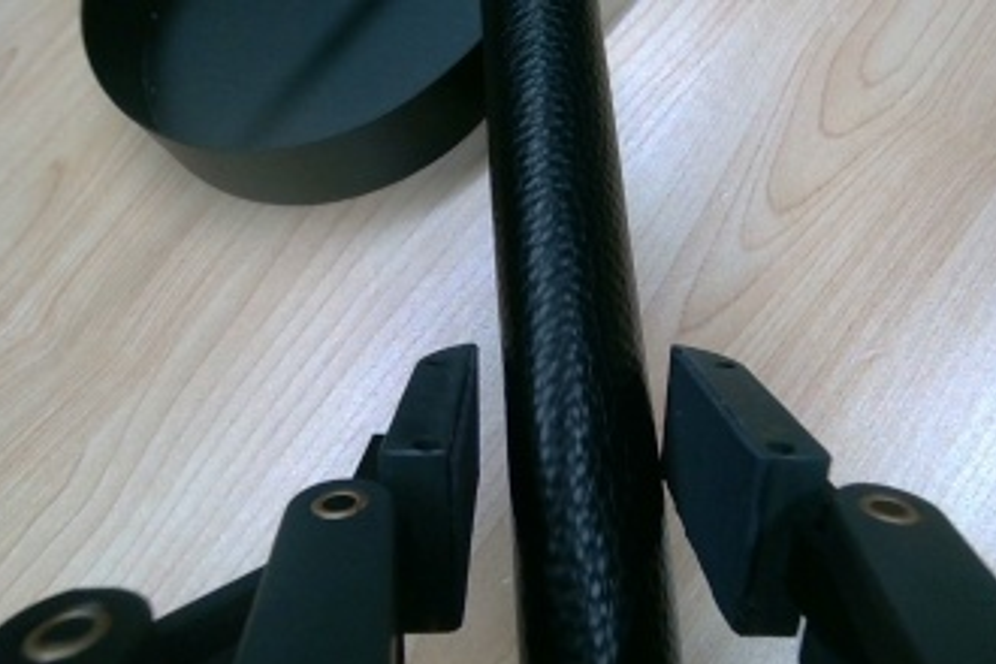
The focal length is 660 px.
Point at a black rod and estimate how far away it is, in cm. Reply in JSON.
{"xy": [596, 611], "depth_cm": 8.7}
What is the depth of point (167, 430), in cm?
20.2
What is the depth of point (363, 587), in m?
0.06
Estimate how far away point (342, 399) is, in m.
0.20
